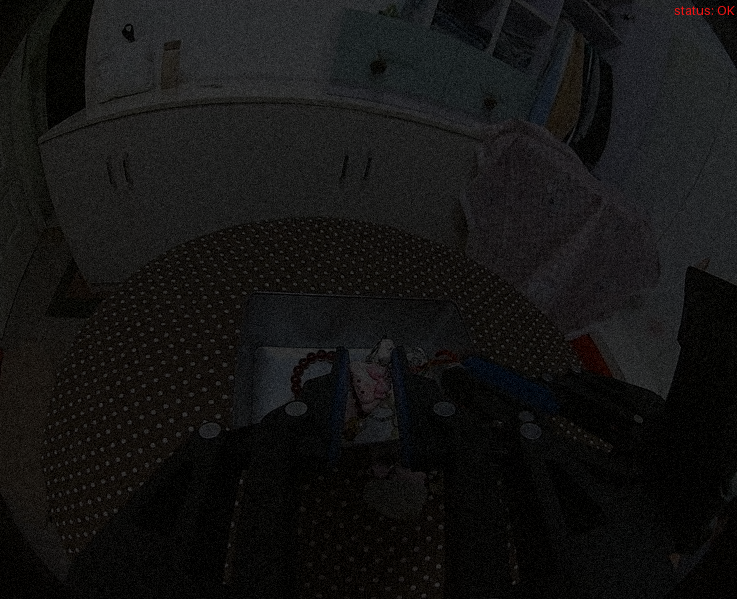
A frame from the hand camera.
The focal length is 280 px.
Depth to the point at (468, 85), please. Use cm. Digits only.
72.6
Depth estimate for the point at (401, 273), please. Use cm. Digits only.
30.5
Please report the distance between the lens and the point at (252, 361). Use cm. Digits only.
18.4
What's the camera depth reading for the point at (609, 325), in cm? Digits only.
86.0
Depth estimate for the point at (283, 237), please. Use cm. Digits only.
30.0
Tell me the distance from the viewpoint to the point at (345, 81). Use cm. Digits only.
67.2
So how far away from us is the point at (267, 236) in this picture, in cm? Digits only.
29.7
